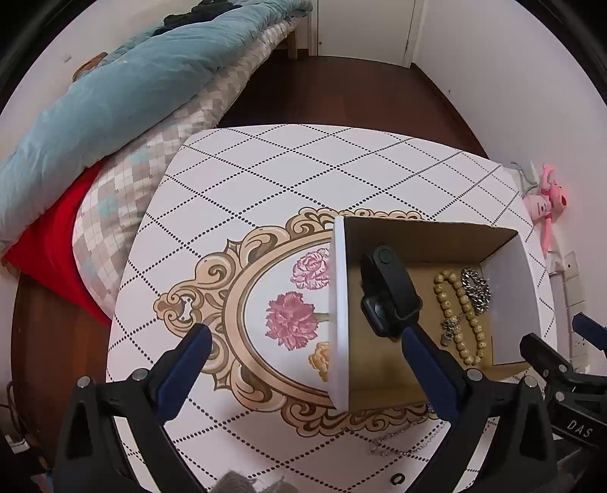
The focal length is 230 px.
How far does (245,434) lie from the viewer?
0.144 meters

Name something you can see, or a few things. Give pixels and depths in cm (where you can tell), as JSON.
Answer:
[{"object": "bed", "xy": [125, 125], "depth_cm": 21.6}, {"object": "black smartwatch", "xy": [391, 290], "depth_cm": 14.2}, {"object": "red cloth", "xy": [49, 247]}, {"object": "table", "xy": [288, 167], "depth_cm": 25.5}, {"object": "blue quilt", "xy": [95, 102]}]

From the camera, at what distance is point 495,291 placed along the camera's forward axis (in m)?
0.172

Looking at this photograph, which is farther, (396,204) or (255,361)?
(396,204)

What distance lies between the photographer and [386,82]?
48.64 inches

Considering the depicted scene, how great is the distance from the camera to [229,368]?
168 millimetres

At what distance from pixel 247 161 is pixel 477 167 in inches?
13.38

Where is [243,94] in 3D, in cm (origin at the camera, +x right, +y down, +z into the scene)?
(-37.8, -99.0, 112.3)

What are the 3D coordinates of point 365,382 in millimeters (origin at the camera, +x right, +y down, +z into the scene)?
(48, 99, 162)

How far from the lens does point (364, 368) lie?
167 mm

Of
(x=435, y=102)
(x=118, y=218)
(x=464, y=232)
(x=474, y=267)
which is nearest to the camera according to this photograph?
(x=464, y=232)

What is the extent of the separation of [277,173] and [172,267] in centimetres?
15.2

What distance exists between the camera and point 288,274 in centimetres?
20.2

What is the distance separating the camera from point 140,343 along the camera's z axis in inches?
6.73

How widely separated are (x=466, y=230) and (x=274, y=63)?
2.021m

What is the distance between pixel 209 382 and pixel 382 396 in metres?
0.136

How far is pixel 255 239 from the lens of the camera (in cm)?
21.6

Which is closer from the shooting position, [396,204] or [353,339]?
[353,339]
